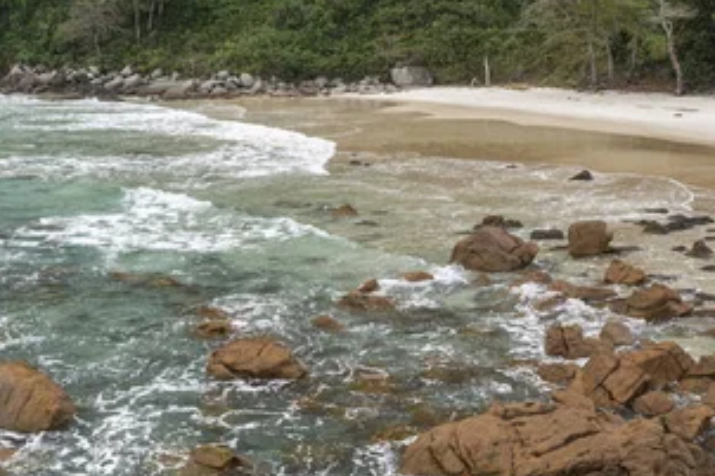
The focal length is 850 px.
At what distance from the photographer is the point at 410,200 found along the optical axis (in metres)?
19.1

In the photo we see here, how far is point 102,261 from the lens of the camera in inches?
567

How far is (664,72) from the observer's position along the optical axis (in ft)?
142

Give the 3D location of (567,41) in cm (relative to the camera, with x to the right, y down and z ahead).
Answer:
(1066, -993, 4436)

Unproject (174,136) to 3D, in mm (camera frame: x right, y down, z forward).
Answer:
(-6695, -3667, 31514)

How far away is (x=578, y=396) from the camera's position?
27.4 ft

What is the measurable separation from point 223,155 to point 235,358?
17.6 metres

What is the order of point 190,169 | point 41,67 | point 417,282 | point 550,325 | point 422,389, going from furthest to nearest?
point 41,67 > point 190,169 > point 417,282 > point 550,325 > point 422,389

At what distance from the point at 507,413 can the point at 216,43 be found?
52539 mm

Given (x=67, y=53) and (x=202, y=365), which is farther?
(x=67, y=53)

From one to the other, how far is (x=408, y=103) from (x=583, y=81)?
9.39m

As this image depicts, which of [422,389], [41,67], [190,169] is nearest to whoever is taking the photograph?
[422,389]

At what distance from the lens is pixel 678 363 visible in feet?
29.5

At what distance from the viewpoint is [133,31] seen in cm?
5981

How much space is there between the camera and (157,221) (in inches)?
684

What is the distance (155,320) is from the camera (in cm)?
1149

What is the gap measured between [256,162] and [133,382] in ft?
52.1

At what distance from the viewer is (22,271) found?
1375 centimetres

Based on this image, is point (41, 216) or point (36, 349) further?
point (41, 216)

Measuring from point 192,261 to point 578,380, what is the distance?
24.9 ft

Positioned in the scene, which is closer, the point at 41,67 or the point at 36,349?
the point at 36,349

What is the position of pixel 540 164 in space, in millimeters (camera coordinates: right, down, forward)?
(5045, -1987, 23719)

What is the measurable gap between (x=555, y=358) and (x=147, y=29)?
5514 cm
